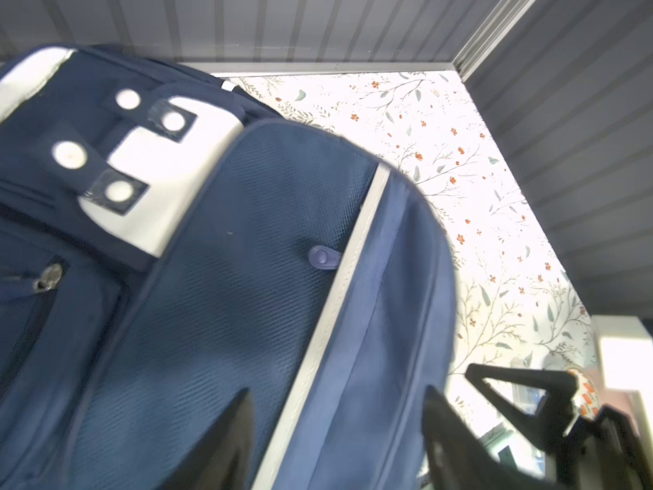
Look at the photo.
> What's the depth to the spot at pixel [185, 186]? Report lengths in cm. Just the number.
20.2
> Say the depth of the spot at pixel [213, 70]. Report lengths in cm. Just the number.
40.1
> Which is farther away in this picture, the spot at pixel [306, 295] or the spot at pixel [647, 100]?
spot at pixel [647, 100]
